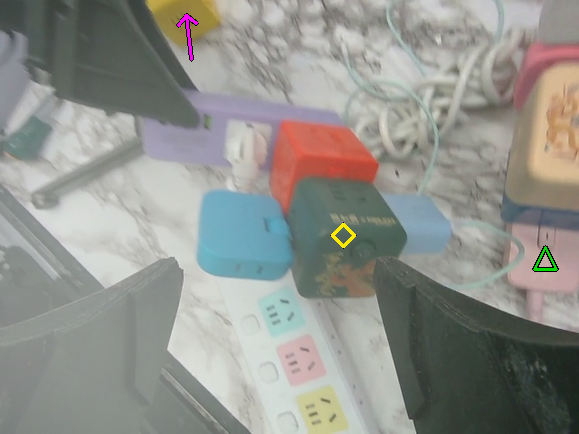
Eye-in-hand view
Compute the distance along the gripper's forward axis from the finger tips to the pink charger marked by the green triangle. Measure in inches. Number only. 2.2
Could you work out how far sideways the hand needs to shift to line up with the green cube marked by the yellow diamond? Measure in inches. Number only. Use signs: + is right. 1.3
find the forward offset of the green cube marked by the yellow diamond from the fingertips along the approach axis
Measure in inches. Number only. 1.2
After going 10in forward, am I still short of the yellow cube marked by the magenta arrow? Yes.
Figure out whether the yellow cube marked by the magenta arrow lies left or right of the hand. left
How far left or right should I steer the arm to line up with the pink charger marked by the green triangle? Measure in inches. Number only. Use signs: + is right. 7.3
